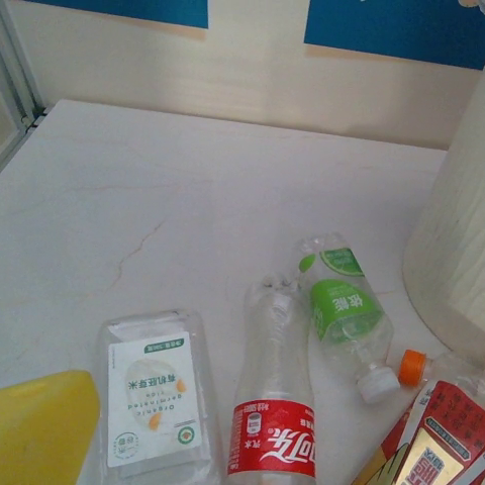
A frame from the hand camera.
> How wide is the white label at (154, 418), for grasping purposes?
From the image, the width of the white label at (154, 418) is estimated at 60 mm.
